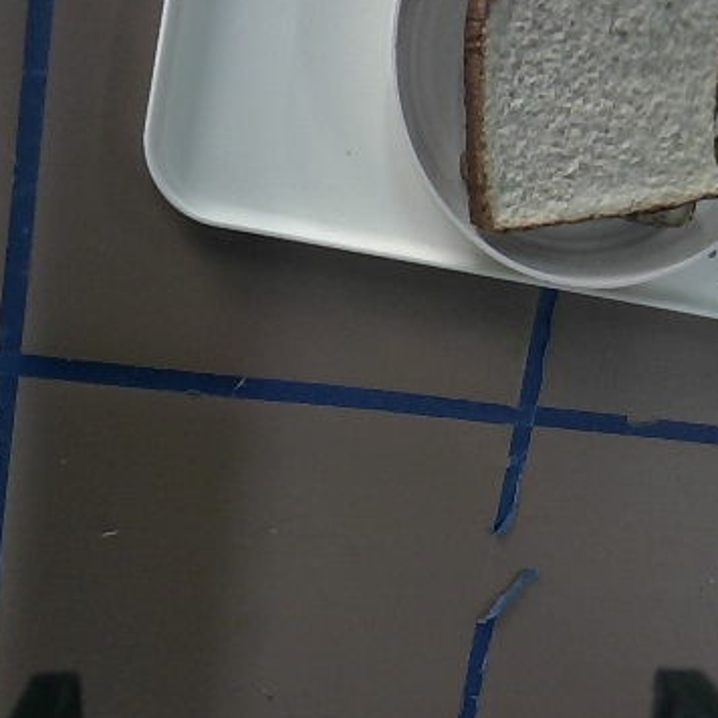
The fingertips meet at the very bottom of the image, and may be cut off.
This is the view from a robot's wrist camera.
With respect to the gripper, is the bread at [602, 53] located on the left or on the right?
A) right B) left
A) right

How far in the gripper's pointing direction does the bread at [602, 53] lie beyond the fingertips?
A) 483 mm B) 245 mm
B) 245 mm

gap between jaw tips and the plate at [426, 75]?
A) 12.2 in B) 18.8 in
A) 12.2 in

